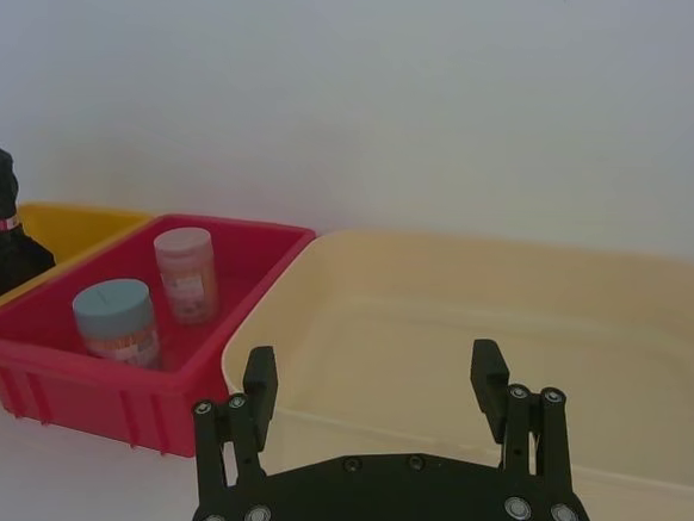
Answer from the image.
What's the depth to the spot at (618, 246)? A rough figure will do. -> Close to 41 cm.
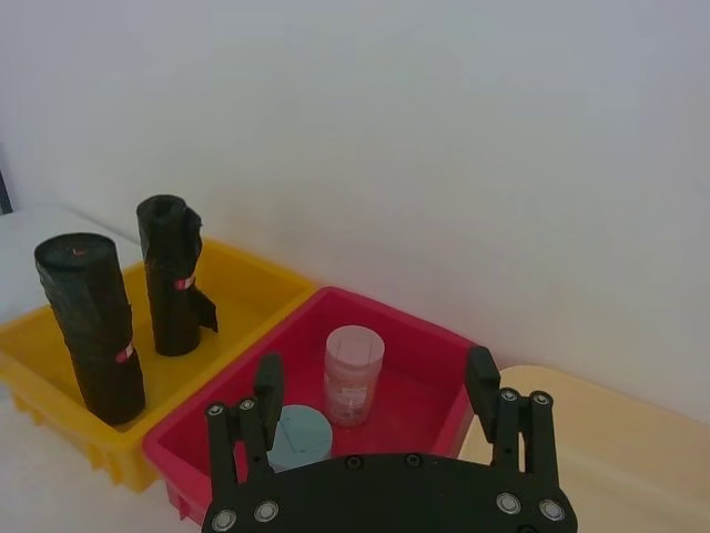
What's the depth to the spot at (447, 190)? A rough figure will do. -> Close to 37 cm.
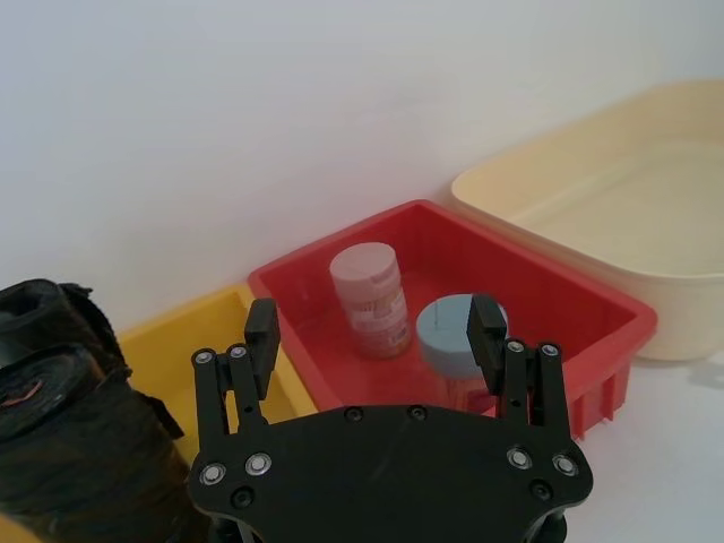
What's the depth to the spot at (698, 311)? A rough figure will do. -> Close to 29 cm.
